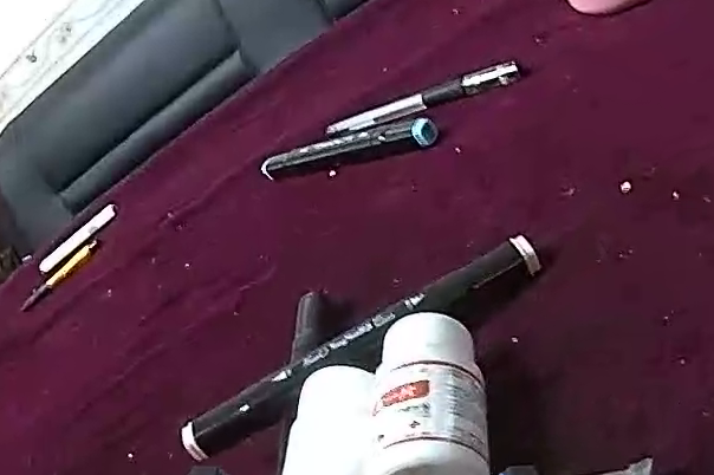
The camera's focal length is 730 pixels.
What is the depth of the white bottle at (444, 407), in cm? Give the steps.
True size ≈ 3.0 cm
Endpoints: (372, 412), (485, 405)
Apparent size = √((485 − 372)² + (412 − 405)²) = 113 px
Distance = focal length × true size / apparent size = 730 × 3.0 / 113 = 19.4 cm
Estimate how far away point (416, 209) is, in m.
0.324
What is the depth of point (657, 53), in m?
0.287
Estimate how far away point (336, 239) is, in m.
0.356
